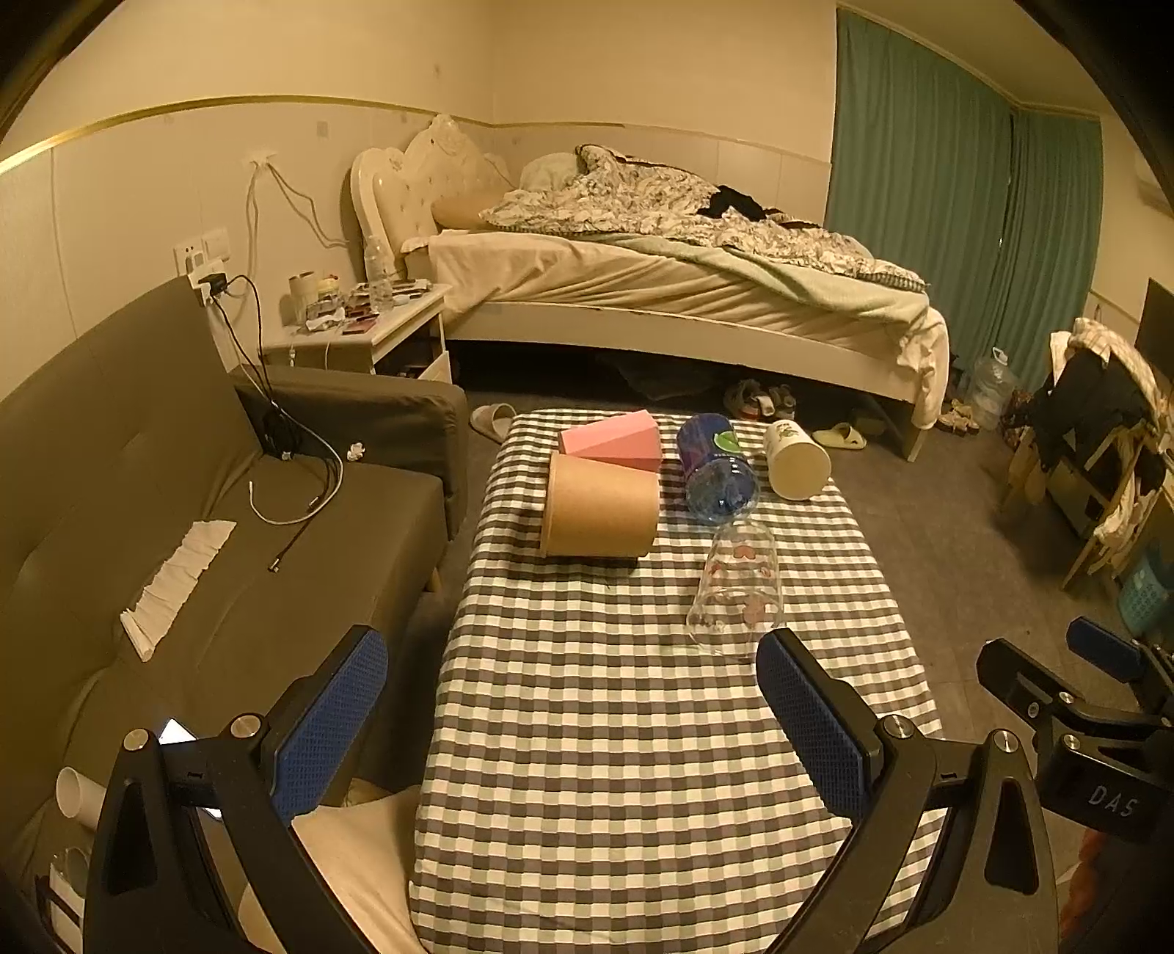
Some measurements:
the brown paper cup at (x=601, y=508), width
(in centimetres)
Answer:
8.7
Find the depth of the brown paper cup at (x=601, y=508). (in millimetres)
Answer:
342
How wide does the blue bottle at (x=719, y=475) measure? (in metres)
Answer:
0.062
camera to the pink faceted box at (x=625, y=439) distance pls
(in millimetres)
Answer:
439
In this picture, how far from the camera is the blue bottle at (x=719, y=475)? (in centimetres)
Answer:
39.4
